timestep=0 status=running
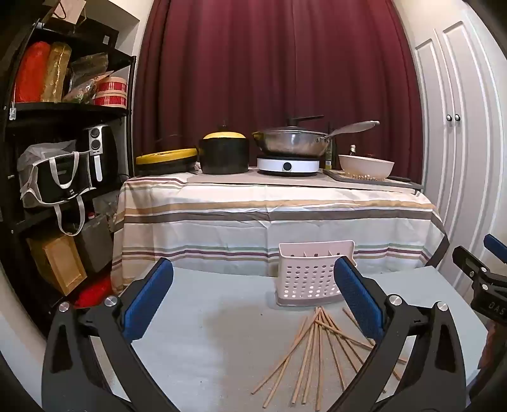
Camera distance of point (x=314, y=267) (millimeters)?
389 mm

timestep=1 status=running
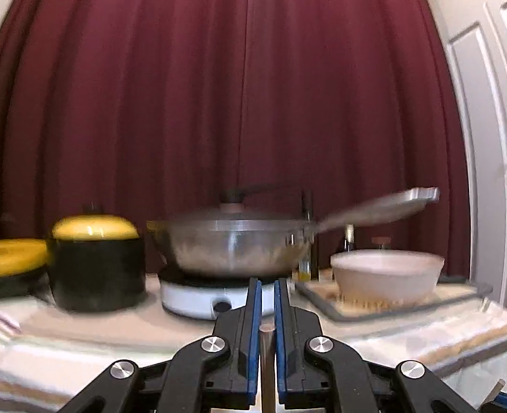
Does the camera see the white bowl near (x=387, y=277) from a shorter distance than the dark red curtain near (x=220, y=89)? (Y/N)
Y

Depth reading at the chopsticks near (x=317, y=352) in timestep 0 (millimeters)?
286 mm

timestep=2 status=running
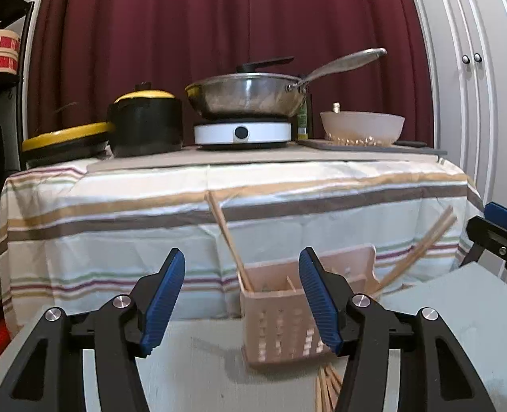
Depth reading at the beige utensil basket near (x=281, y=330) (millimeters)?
254 mm

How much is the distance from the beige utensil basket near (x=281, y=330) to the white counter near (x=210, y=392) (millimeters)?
127 mm

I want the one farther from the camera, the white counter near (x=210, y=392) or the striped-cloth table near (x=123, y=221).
the striped-cloth table

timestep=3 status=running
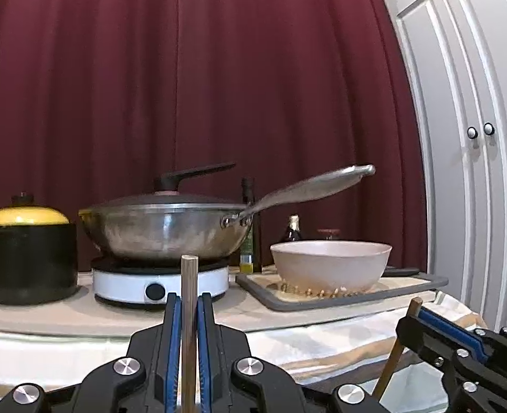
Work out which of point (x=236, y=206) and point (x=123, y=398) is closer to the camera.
point (x=123, y=398)

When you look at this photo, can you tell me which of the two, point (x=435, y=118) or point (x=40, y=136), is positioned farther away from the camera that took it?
point (x=435, y=118)

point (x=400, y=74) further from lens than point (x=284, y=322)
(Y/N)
Y

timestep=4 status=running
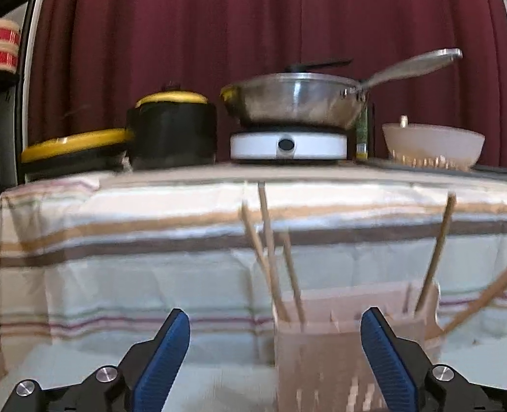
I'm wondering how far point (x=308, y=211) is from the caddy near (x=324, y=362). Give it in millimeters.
244 mm

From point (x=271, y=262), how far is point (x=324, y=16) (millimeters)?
913 mm

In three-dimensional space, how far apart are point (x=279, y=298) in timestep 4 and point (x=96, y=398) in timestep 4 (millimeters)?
228 mm

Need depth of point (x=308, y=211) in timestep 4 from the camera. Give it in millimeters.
442 mm

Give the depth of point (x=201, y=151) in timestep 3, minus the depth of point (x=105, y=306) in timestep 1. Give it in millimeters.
416 mm

